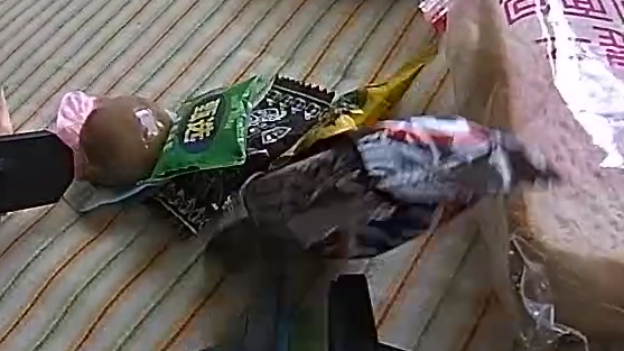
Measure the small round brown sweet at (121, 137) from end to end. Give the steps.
True span ≈ 2.5 cm
Endpoints: (100, 184), (141, 96)
Span in pixels = √((141 − 100)² + (184 − 96)²) = 97 px
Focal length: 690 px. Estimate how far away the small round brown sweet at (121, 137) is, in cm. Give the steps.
Distance = focal length × true span ÷ span in pixels = 690 × 2.5 ÷ 97 = 17.8 cm
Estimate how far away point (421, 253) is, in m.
0.148
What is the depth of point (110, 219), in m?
0.170
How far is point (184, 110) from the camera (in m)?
0.175
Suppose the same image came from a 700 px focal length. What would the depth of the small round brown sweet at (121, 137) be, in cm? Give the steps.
Distance = focal length × true span ÷ span in pixels = 700 × 2.5 ÷ 97 = 18.0 cm
